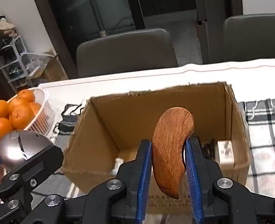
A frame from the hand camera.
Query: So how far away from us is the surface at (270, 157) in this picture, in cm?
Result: 31.8
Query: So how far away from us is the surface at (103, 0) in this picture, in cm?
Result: 141.5
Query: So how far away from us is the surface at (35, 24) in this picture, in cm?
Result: 154.8
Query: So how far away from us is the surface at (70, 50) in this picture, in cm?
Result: 182.3
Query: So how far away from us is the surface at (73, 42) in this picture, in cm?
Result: 176.1
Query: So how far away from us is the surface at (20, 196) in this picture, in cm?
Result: 9.6
